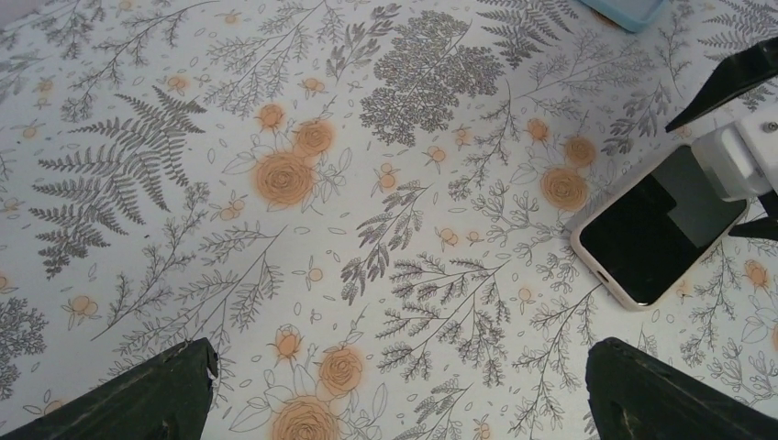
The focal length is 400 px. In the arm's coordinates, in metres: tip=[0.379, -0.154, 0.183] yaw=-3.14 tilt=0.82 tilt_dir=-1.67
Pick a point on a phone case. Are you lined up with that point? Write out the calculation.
Phone case: at (627, 302)
Going straight down, the gripper lands at: (369, 372)
Gap right in the picture ≈ 0.186 m
Gap up in the picture ≈ 0.046 m
Picture right, in the arm's axes = (cos(yaw), sin(yaw)) = (cos(-3.14), sin(-3.14)) = (-1.000, -0.002)
Picture up, in the arm's axes = (-sin(yaw), cos(yaw)) = (0.002, -1.000)
Move = gap right * picture right + gap up * picture up = 0.186 * (-1.000, -0.002) + 0.046 * (0.002, -1.000) = (-0.186, -0.046) m
New position = tip + move = (0.379, -0.154) + (-0.186, -0.046) = (0.193, -0.200) m
Length of the move = sqrt((-0.186)^2 + (-0.046)^2) = 0.192 m
Lined up (within 0.02 m)? 0.192 >= 0.02, so no
